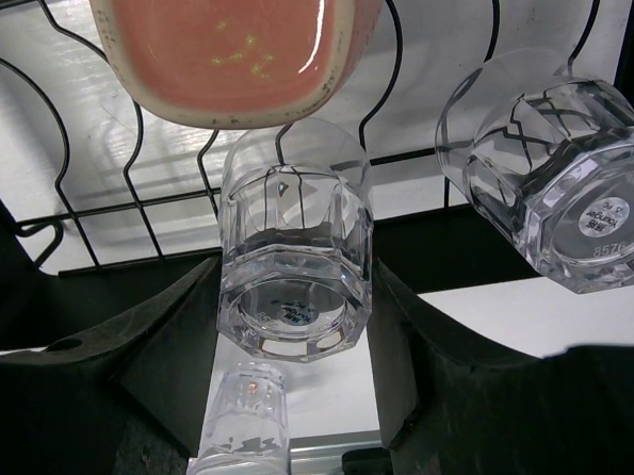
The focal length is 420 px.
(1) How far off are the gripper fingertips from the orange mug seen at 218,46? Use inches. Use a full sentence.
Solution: Distance from the claw tips to the orange mug seen at 218,46 is estimated at 3.7 in.
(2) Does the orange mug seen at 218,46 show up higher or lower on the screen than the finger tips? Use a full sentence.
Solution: The orange mug seen at 218,46 is higher in the shot.
